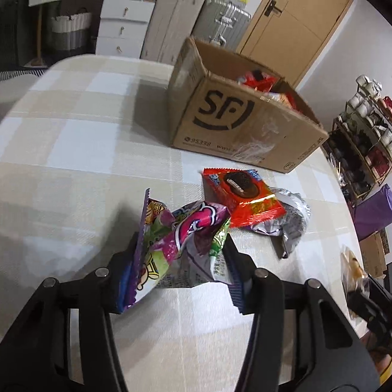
**Question:** Of point x=139, y=118 and point x=56, y=58, which sits deeper in the scene? Answer in a sentence.
**Answer:** For point x=139, y=118 versus point x=56, y=58, the deeper object is point x=56, y=58.

**Question:** How far off is the box at x=235, y=132 from whoever took this picture? Answer in a sentence.
**Answer:** The depth of the box at x=235, y=132 is 239 millimeters.

**Question:** Say which is nearer to the lens: point x=293, y=178 or the tabletop at x=66, y=144. Answer in a sentence.
**Answer:** For point x=293, y=178 versus the tabletop at x=66, y=144, closer to the camera is the tabletop at x=66, y=144.

**Question:** does point x=320, y=175 exceed 200 millimeters in distance from the camera
(Y/N)
**Answer:** Y.

**Question:** Which sits closer to the camera, point x=187, y=294 or point x=231, y=55, in this frame? Answer in a sentence.
**Answer:** Comparing point x=187, y=294 and point x=231, y=55, the smaller distance from the camera belongs to point x=187, y=294.

